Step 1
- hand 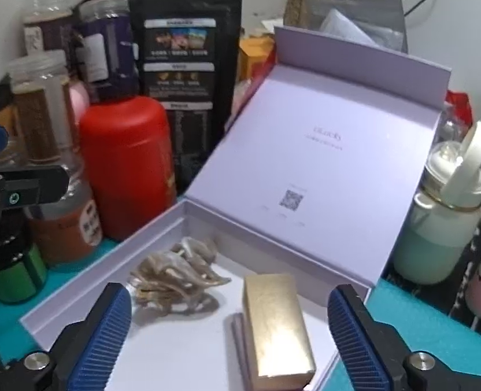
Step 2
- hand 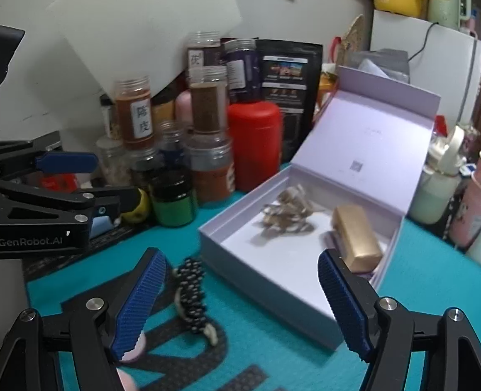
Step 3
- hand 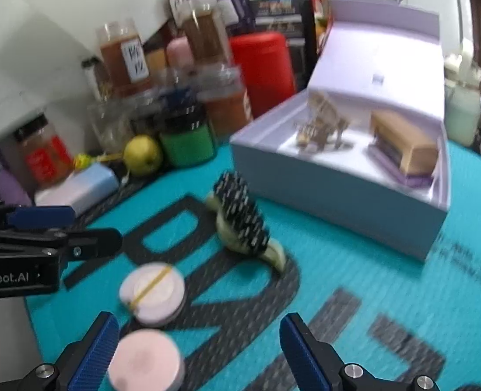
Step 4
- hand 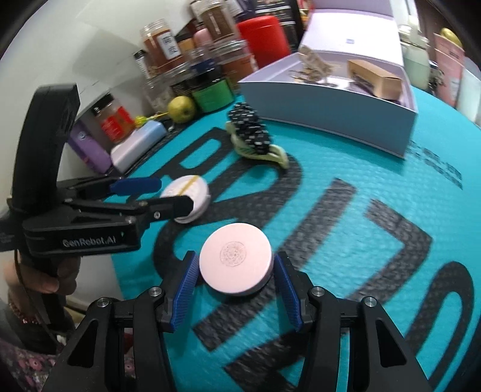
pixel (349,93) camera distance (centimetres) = 13.0
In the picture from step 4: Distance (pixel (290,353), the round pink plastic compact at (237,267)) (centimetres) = 6.9
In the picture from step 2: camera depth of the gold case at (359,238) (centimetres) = 30.6
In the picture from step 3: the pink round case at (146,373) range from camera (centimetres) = 13.1
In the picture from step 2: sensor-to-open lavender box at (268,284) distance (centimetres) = 26.8
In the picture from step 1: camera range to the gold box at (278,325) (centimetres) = 26.7
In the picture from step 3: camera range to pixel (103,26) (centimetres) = 28.6
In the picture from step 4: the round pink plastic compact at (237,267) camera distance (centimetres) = 10.8
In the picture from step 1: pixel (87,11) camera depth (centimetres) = 33.8
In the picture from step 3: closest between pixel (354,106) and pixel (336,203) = pixel (336,203)
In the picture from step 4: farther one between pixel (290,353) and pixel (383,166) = pixel (383,166)
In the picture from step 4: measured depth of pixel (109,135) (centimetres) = 31.2
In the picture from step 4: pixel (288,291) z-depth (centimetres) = 8.3
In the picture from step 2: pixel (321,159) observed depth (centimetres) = 43.1
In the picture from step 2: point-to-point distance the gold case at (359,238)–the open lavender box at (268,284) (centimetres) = 13.6
